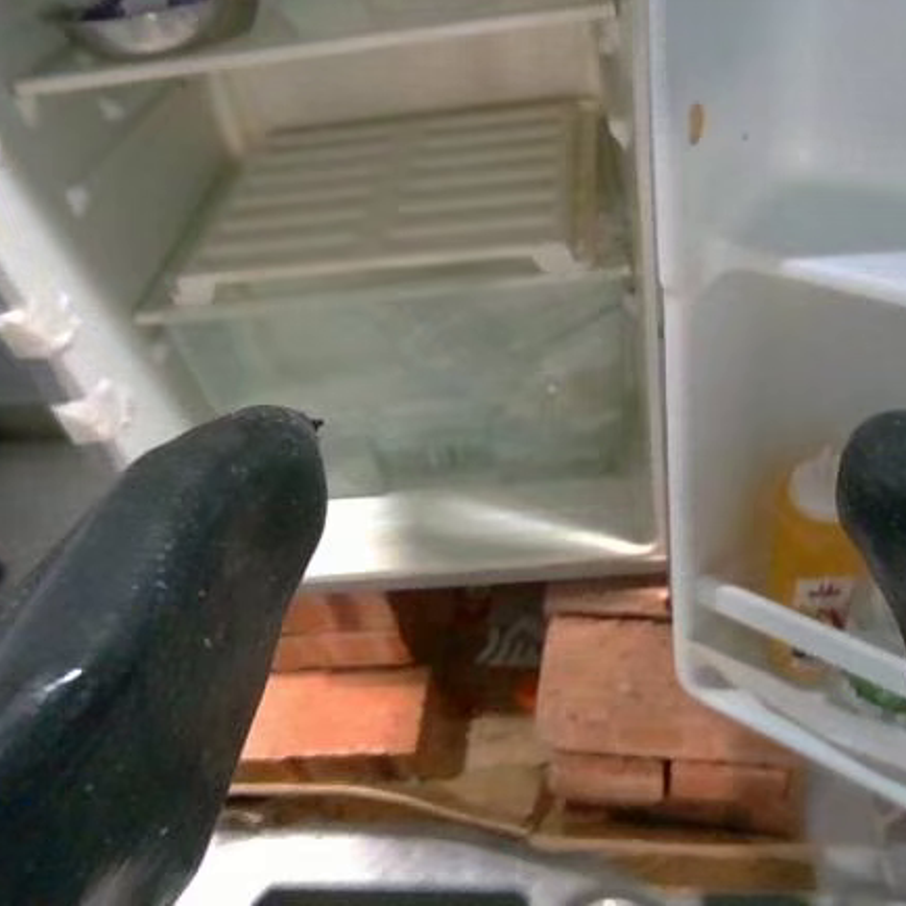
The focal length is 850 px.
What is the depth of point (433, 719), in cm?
81.4
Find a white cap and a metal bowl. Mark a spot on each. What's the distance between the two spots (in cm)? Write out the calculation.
White cap: at (813, 483), depth ≈ 44.2 cm
Metal bowl: at (136, 38), depth ≈ 50.7 cm
Offset in the image plane ≈ 46.4 cm
Depth offset = 50.7 - 44.2 = 6.5 cm
Distance = sqrt(offset in the image plane^2 + depth offset^2) = sqrt(46.4^2 + 6.5^2) = 46.9 cm
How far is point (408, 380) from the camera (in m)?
0.68
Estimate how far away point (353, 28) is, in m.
0.51
